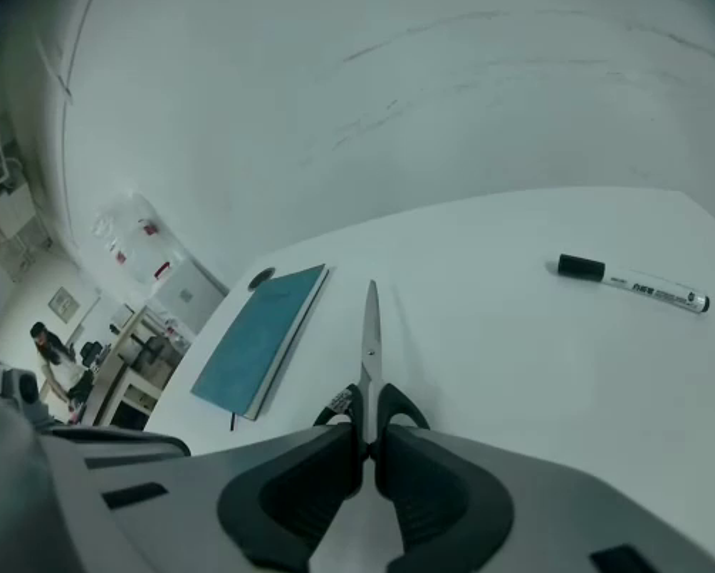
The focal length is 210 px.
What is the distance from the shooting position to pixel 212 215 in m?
0.79

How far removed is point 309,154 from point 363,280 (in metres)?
0.46

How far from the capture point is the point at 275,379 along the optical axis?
0.19 metres

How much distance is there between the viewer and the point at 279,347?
0.21m

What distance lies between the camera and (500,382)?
110 millimetres

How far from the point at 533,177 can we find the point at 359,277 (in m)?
0.47

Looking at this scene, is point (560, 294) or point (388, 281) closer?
point (560, 294)

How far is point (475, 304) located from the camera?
0.536 feet

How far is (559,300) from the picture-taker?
130mm

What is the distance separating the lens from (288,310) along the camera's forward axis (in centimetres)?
25.7

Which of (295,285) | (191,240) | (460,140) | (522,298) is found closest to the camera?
(522,298)

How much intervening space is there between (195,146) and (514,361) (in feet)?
3.17

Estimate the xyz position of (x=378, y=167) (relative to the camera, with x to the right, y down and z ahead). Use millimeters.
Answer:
(48, -294, 505)

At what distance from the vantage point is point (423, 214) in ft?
1.07

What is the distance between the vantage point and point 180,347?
150.6 centimetres

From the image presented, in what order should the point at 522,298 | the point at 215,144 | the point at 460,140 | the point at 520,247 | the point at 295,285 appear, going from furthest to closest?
1. the point at 215,144
2. the point at 460,140
3. the point at 295,285
4. the point at 520,247
5. the point at 522,298

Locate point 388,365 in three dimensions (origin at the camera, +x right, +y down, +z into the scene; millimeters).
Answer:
(24, 61, 157)

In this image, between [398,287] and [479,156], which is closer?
[398,287]

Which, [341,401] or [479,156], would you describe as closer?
[341,401]

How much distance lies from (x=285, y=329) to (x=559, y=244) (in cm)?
30.2

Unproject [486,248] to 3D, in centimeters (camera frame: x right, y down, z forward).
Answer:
(13.6, -4.3, 20.8)

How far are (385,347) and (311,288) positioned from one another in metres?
0.14

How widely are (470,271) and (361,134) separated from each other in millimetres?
453
